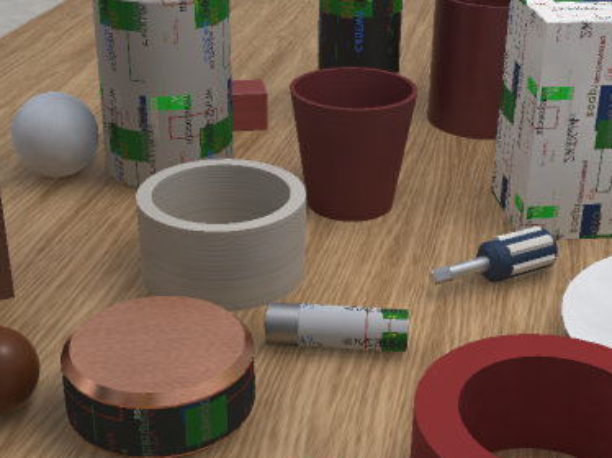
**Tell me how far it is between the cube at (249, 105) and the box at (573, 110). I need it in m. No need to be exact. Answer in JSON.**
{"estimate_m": 0.27}

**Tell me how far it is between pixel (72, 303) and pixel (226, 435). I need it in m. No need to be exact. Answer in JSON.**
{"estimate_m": 0.15}

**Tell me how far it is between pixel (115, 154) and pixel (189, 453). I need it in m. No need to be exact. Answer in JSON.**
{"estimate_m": 0.28}

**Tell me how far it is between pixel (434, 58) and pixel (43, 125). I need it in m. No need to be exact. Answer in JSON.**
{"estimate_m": 0.29}

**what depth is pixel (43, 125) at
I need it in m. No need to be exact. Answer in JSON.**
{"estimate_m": 0.66}

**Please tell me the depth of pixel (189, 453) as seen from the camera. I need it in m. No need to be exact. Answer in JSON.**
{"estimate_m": 0.44}

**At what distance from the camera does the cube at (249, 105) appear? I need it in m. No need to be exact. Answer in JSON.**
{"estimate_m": 0.76}

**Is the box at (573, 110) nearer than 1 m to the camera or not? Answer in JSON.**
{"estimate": true}

